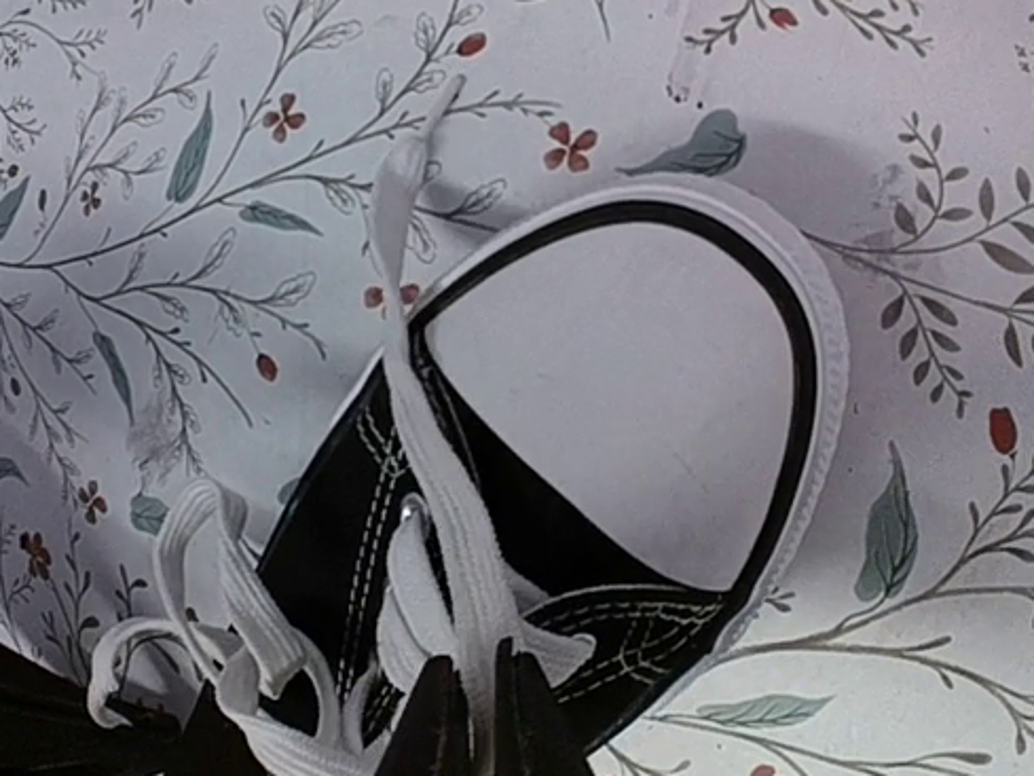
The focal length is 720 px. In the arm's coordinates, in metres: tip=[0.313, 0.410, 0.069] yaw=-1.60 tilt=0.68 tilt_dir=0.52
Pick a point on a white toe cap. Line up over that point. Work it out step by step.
White toe cap: pixel (637, 404)
Going straight down, the gripper lands at: (487, 675)
Offset right in the picture ~ 0.017 m
Offset up in the picture ~ 0.039 m
Picture right, in the arm's axes = (cos(yaw), sin(yaw)) = (cos(-1.60), sin(-1.60)) = (-0.029, -1.000)
Picture up, in the arm's axes = (-sin(yaw), cos(yaw)) = (1.000, -0.029)
Move = offset right * picture right + offset up * picture up = 0.017 * (-0.029, -1.000) + 0.039 * (1.000, -0.029) = (0.039, -0.018) m
Target = tip + move = (0.313, 0.410) + (0.039, -0.018) = (0.352, 0.392) m
Length of the move = sqrt(0.039**2 + (-0.018)**2) = 0.043 m
Lined up already (within 0.02 m)? 0.043 >= 0.02, so no
